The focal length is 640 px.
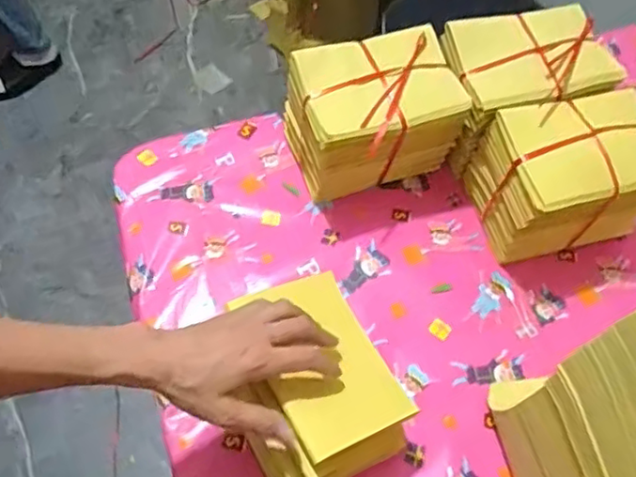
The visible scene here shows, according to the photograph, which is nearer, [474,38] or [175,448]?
[175,448]

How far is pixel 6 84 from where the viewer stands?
5.565 feet

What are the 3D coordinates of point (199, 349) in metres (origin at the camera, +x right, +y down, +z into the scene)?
(-0.089, 0.084, 0.480)

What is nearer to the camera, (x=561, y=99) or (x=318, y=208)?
(x=561, y=99)

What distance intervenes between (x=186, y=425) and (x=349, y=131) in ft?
1.081

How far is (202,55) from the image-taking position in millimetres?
1847

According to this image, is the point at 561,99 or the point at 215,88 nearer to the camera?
the point at 561,99

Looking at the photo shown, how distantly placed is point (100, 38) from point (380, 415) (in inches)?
62.96

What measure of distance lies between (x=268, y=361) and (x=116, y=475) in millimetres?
993

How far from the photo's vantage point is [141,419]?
1353 millimetres

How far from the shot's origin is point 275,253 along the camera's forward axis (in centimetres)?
71.0

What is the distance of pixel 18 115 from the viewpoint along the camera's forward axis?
167.4 centimetres

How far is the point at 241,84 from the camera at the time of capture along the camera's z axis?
71.33 inches

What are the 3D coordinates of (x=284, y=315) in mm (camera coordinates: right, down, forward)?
(-28, 64, 521)

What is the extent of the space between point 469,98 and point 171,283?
36.8cm

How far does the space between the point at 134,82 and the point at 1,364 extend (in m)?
1.537

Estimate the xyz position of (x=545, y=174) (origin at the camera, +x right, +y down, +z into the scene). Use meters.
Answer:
(0.220, -0.062, 0.616)

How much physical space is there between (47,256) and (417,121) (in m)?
1.280

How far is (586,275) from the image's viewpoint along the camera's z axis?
72.4 centimetres

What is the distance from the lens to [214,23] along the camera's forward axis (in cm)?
186.9

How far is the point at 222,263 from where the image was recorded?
70.3 centimetres

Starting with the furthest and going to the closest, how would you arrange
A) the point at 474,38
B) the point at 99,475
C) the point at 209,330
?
the point at 99,475 → the point at 474,38 → the point at 209,330

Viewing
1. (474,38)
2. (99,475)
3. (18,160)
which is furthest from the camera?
(18,160)
